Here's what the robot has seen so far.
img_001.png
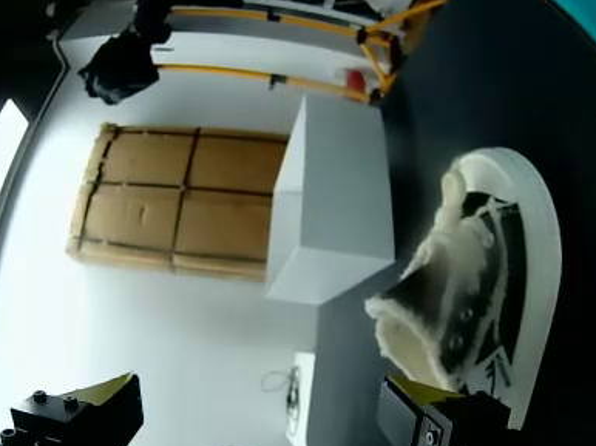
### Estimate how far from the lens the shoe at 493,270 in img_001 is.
18.3 centimetres

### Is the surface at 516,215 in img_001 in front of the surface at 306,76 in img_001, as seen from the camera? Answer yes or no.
yes

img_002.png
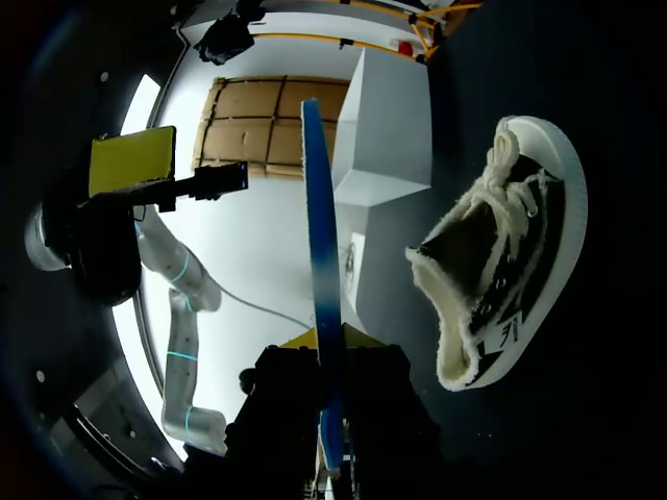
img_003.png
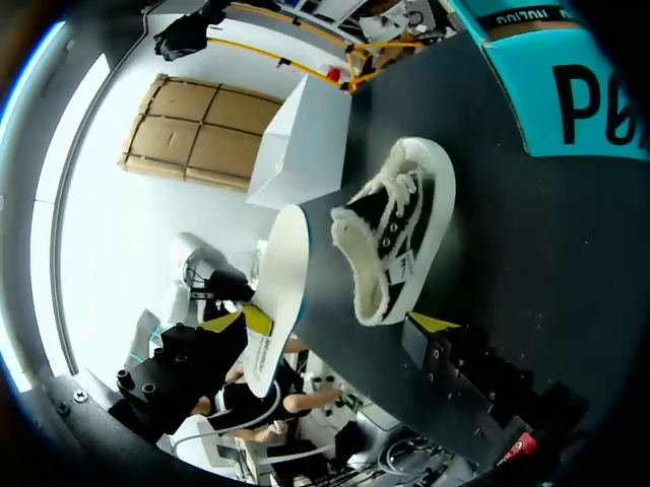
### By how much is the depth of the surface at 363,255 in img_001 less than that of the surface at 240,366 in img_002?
111.6 centimetres

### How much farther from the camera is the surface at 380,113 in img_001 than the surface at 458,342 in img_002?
38.5 centimetres

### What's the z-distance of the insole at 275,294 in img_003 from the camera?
21.6 centimetres

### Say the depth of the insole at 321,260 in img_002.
7.4 centimetres

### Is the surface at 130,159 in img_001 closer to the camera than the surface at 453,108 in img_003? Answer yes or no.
no

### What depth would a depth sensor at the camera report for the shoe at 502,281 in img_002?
10.4 centimetres

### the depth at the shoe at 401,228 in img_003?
21.9 centimetres

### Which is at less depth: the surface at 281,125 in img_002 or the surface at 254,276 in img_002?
the surface at 281,125 in img_002

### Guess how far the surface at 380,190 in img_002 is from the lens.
43.4 centimetres

